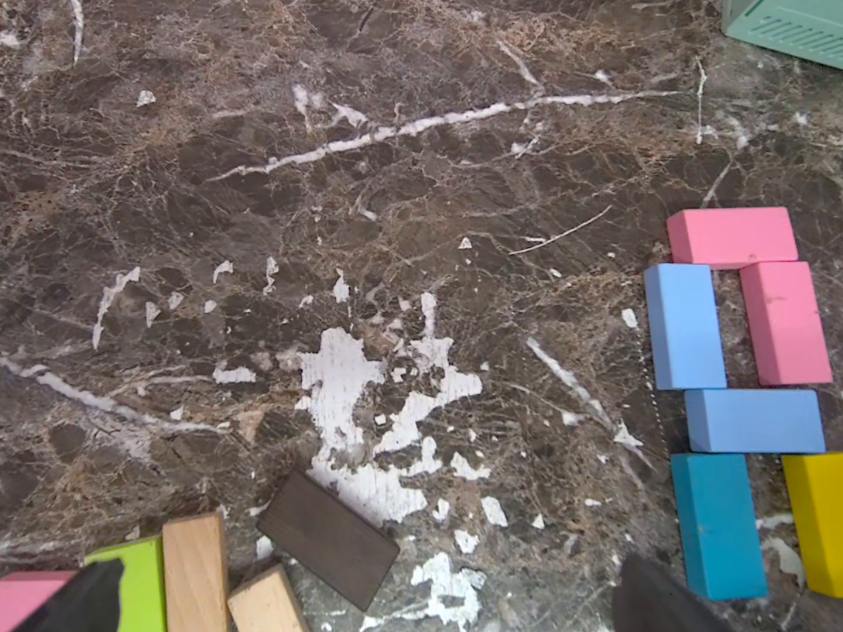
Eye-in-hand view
[INFO] the yellow block at [826, 483] sideways distance from gripper: right by 22.5 cm
[INFO] axial distance tip to the yellow block at [826, 483]: 12.6 cm
